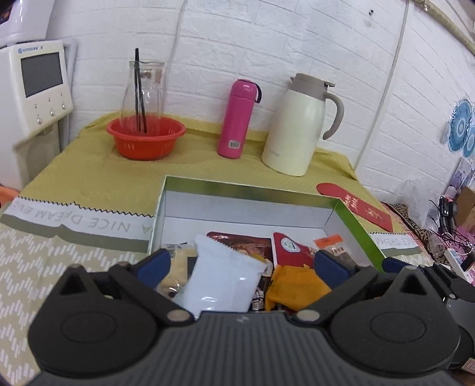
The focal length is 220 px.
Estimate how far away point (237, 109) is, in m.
0.50
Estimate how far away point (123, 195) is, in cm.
32.1
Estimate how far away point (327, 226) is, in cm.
36.9
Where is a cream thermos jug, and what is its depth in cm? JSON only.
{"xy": [300, 125], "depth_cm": 50.2}
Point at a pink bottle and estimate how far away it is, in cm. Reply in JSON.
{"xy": [239, 119], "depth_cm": 50.9}
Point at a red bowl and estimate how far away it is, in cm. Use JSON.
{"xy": [145, 139], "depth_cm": 38.3}
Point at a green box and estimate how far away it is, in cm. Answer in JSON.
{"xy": [359, 229], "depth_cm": 29.6}
